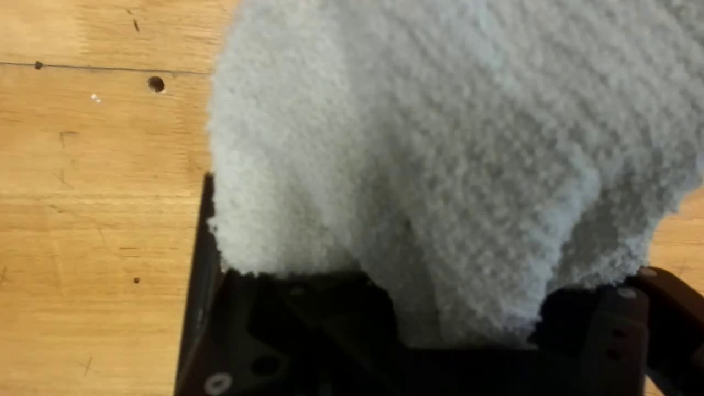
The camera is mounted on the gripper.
Estimate, in the real 3D scene, the distance from the spot at x=166, y=86 to the spot at x=400, y=329. (in meters) Digits only.

0.219

How far do you reckon the spot at x=322, y=307 is from the spot at x=67, y=297, in meters? Digits only.

0.274

Please report the distance between the lens and the spot at x=166, y=86. (in meters) Digits only.

0.246

